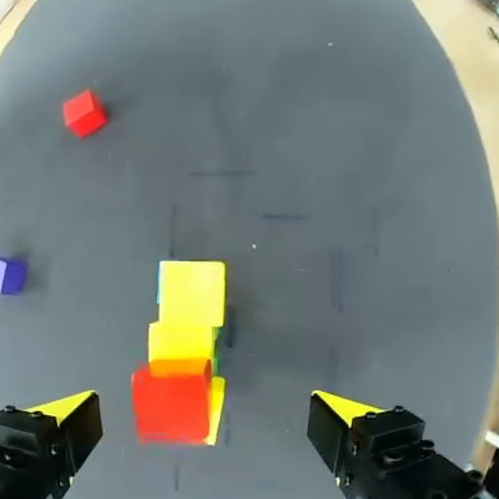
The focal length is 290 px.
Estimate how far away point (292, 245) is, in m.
0.217
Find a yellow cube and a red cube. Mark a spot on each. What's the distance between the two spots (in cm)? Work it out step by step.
Yellow cube: at (189, 283), depth ≈ 13.5 cm
Red cube: at (85, 117), depth ≈ 20.9 cm
Difference in the image plane ≈ 18.7 cm
Depth difference = 20.9 − 13.5 = 7.4 cm
Distance = √(difference in the image plane² + depth difference²) = √(18.7² + 7.4²) = 20.1 cm
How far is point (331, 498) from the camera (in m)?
0.214
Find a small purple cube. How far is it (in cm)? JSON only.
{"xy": [6, 272], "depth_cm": 21.1}
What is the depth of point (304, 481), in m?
0.216
